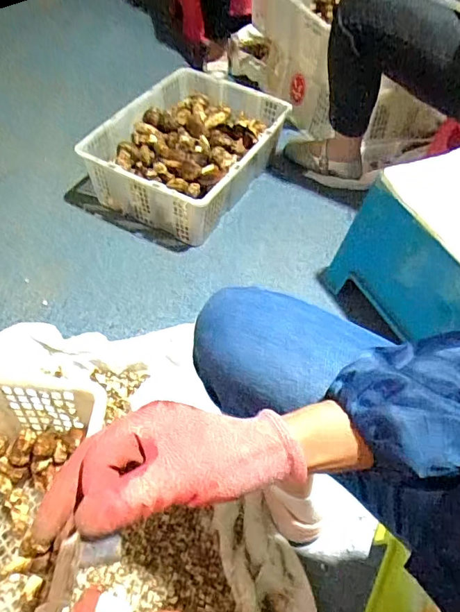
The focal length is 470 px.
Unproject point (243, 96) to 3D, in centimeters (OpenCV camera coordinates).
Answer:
(3.4, -53.3, 120.8)

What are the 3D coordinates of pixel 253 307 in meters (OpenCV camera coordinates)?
(0.021, 0.002, 0.417)

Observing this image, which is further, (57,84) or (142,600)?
(57,84)

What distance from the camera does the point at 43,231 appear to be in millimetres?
1096

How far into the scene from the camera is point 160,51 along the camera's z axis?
1.490m

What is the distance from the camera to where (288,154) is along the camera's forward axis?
4.332 ft

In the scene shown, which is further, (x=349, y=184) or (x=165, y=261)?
(x=349, y=184)

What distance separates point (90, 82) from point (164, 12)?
523 mm

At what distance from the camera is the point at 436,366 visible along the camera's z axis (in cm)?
35.1

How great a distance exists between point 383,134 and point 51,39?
0.979 m

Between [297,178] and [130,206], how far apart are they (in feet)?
1.525

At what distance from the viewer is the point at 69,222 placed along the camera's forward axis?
44.22 inches

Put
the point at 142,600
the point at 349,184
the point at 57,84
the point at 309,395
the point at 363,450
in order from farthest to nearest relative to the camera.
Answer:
the point at 57,84, the point at 349,184, the point at 142,600, the point at 309,395, the point at 363,450

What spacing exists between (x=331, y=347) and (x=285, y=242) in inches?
31.23

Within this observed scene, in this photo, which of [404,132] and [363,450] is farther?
[404,132]

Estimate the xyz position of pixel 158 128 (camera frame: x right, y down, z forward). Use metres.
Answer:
(-0.172, -0.430, 1.145)

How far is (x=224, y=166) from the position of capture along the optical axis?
3.740 ft

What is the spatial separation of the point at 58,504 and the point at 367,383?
213mm

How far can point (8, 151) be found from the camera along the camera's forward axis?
1.228 m

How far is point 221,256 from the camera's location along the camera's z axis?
109.8cm

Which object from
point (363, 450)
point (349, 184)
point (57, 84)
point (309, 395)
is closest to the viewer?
point (363, 450)

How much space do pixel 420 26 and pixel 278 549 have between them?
98.9cm

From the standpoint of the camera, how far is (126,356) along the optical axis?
90.4 centimetres
